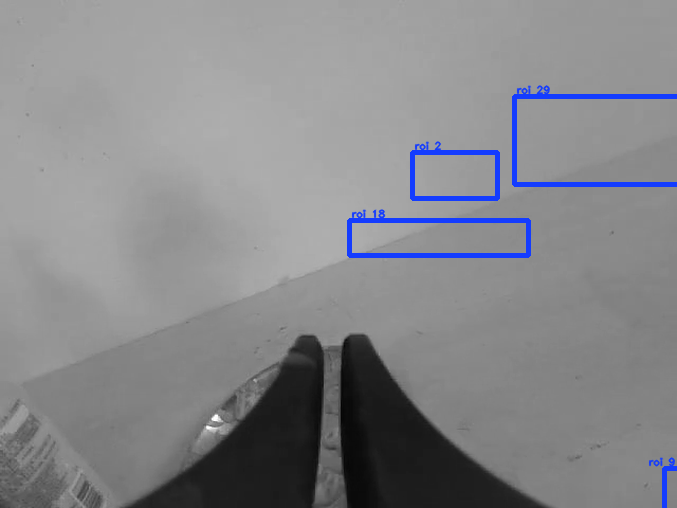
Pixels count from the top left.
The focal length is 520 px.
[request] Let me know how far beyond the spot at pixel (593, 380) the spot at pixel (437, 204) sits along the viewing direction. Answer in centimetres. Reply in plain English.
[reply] That's about 31.0 cm.
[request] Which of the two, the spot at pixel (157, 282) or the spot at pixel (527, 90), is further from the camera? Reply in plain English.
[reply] The spot at pixel (157, 282) is further away.
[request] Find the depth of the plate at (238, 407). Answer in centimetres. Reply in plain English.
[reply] Roughly 51.4 cm from the viewpoint.
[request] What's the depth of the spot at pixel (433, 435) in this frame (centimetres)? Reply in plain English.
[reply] 7.8 cm, roughly.
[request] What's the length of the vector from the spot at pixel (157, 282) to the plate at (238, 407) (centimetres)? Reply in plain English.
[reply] Estimated: 31.5 cm.
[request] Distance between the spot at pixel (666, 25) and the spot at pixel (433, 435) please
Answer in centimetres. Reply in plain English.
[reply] I get 62.9 cm.
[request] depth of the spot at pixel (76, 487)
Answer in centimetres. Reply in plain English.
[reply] I'd say 45.7 cm.
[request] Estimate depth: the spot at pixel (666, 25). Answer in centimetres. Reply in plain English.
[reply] That's 55.1 cm.
